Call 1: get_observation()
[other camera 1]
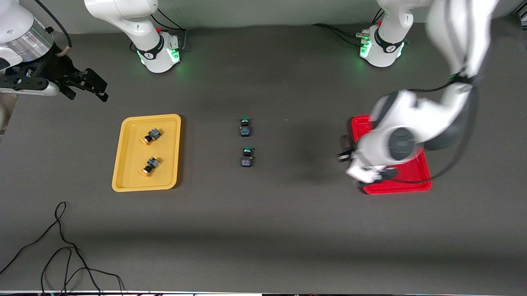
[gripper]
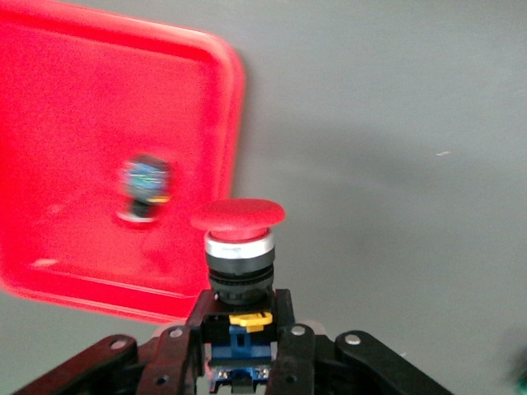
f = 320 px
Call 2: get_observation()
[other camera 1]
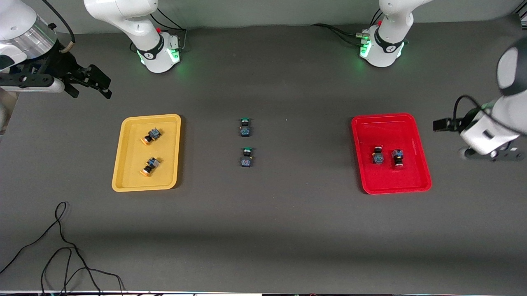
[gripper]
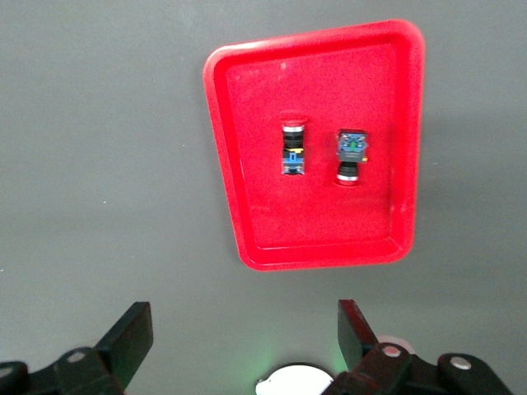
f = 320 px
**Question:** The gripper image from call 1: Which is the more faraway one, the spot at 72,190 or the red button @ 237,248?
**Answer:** The spot at 72,190

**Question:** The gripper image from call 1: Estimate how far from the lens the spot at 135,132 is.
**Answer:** Approximately 32.3 cm

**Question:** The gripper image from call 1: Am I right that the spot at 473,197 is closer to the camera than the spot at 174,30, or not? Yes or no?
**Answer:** No

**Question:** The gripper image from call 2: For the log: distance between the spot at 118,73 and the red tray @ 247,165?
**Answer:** Approximately 21.4 cm

